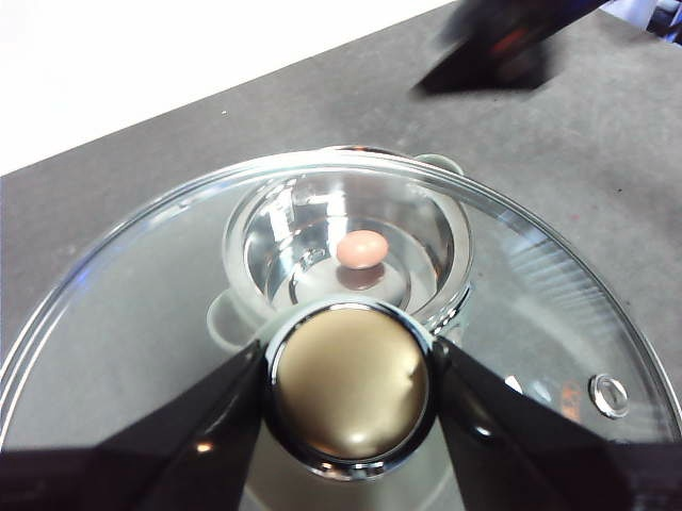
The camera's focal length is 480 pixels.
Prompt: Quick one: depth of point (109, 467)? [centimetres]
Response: 5.8 cm

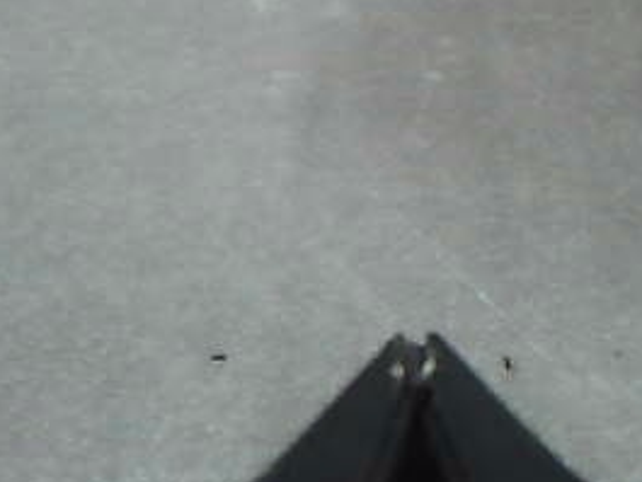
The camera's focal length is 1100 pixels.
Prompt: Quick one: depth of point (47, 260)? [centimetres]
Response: 31.7 cm

